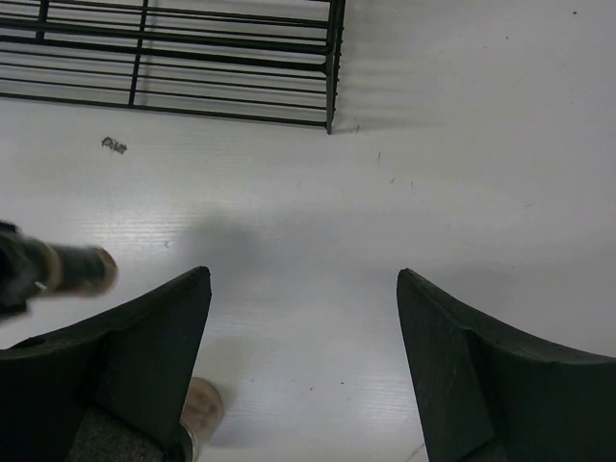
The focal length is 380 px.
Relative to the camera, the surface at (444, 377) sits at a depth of 0.093 m.
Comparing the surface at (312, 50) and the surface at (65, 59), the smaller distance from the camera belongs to the surface at (312, 50).
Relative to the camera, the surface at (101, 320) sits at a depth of 0.091 m.
